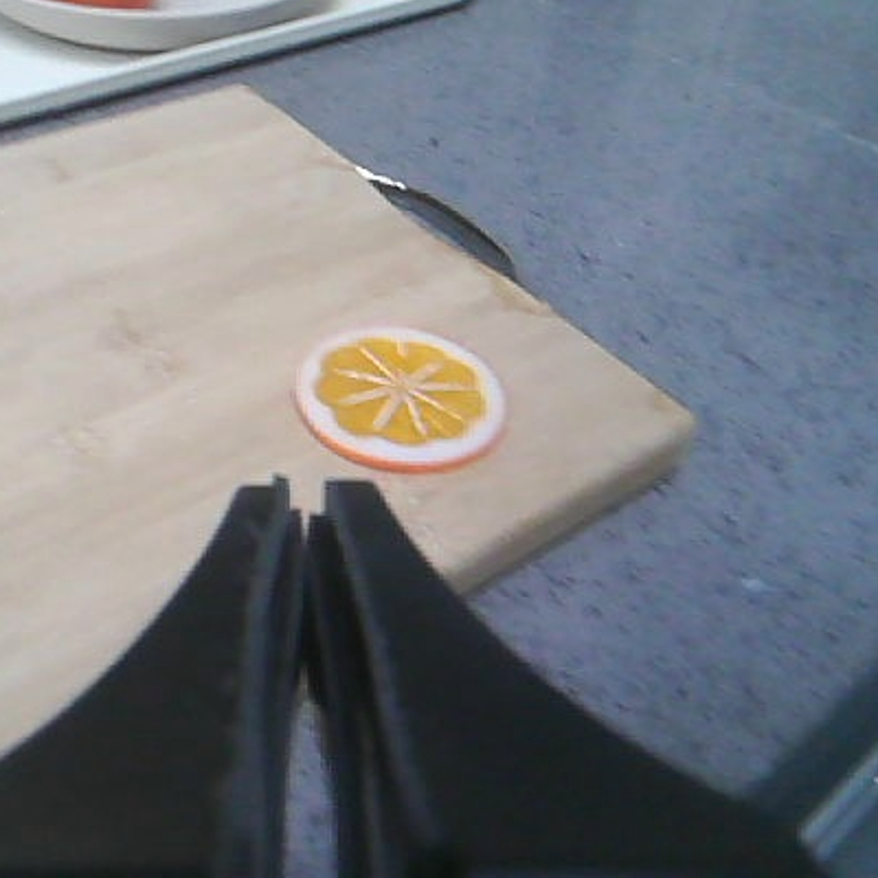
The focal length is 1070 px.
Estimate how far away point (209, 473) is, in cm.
27.9
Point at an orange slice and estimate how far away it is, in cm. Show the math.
Location: (402, 400)
Edges: (295, 399), (503, 399)
Size in pixels = 503 - 295 = 208 px
Physical size: about 5.8 cm
Distance from the camera = focal length * physical size / size in pixels = 1070 * 5.8 / 208 = 29.8 cm
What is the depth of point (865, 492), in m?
0.302
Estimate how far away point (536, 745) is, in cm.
7.0
